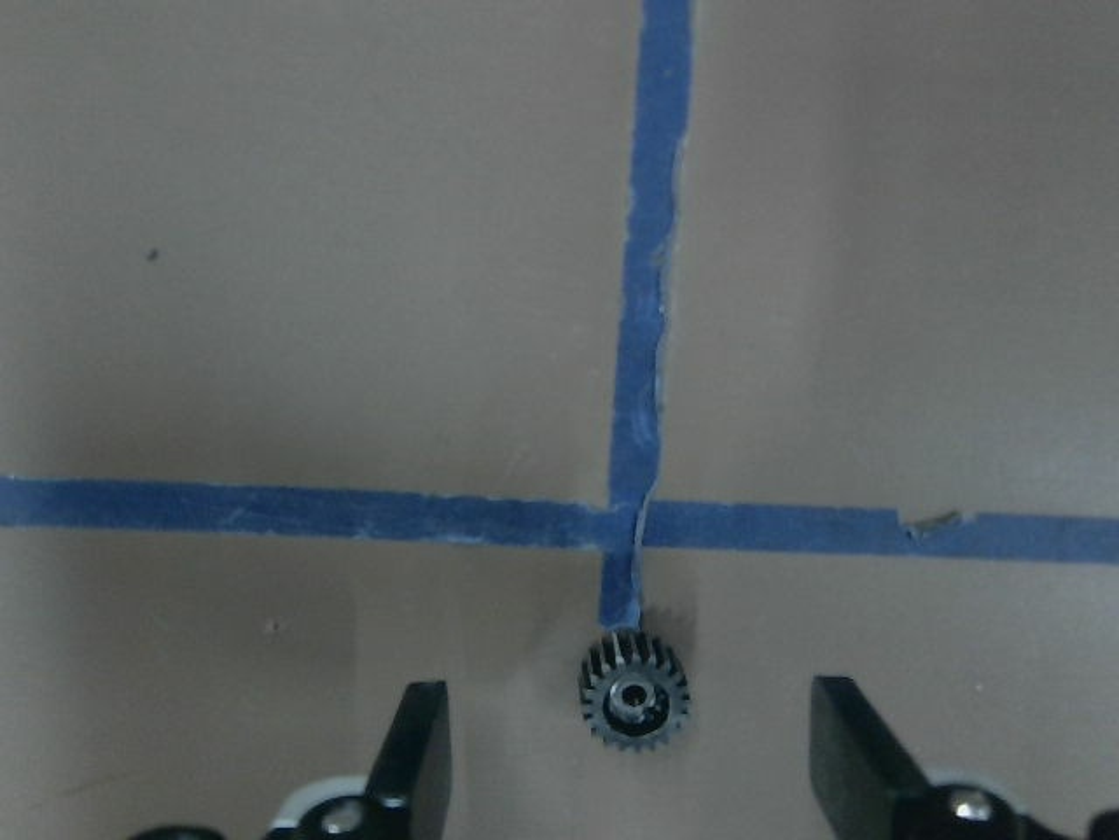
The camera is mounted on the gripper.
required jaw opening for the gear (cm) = 2.2
